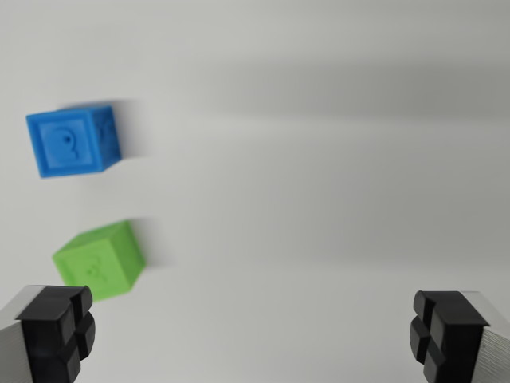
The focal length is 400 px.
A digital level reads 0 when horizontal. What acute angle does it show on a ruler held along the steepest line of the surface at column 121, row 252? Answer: 89 degrees
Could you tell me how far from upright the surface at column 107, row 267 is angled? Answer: 88 degrees
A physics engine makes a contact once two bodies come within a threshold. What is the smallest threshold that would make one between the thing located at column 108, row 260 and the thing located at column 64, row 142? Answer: 60 mm
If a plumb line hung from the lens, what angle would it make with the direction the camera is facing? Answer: 15 degrees
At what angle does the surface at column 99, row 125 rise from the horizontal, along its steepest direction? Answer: 90 degrees
